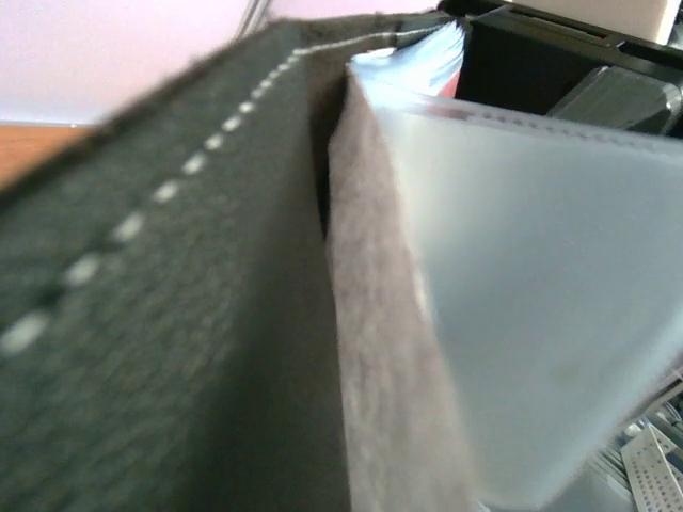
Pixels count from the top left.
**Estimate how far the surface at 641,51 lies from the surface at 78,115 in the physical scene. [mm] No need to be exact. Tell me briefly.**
Straight line: 799 mm.

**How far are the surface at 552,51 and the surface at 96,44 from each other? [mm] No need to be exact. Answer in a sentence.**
That's roughly 726 mm.

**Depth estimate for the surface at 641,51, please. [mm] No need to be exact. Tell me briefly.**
Roughly 127 mm.

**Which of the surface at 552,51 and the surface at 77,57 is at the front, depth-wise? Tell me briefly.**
The surface at 552,51, by the look of it.

